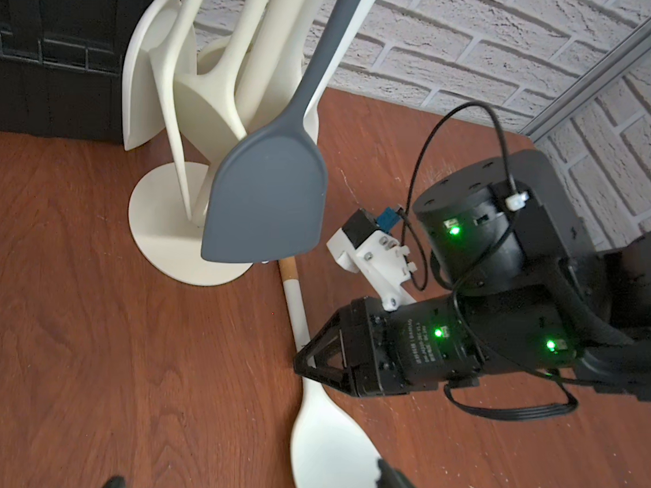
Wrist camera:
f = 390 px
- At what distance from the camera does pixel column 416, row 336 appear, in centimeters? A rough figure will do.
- Close to 29 cm.
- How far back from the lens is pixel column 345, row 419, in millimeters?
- It's 354 mm away.
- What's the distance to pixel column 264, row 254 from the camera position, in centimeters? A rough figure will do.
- Maybe 28 cm.
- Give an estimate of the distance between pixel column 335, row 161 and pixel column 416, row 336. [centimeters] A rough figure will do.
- They're about 31 cm apart.
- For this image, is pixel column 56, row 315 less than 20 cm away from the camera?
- No
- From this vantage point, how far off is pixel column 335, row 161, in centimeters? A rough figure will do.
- About 54 cm from the camera.
